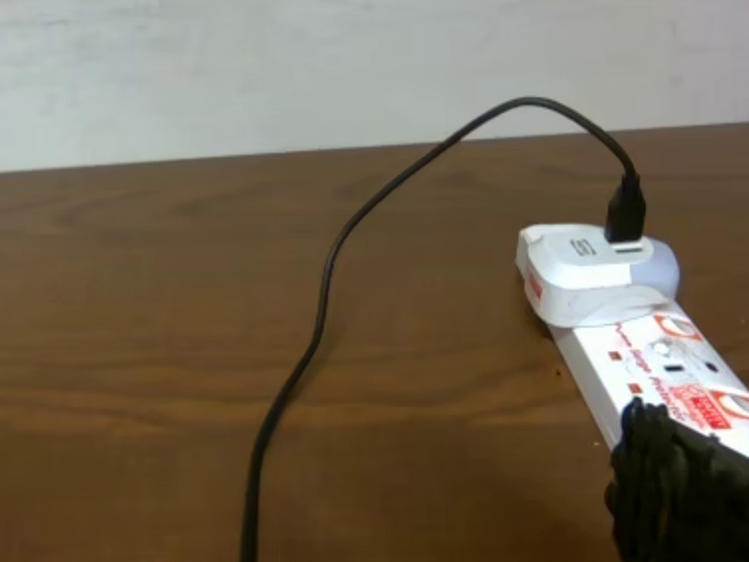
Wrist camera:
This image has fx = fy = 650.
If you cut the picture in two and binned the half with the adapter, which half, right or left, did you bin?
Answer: right
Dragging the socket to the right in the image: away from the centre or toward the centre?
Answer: away from the centre
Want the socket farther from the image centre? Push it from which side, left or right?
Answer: left
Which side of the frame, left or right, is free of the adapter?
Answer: left
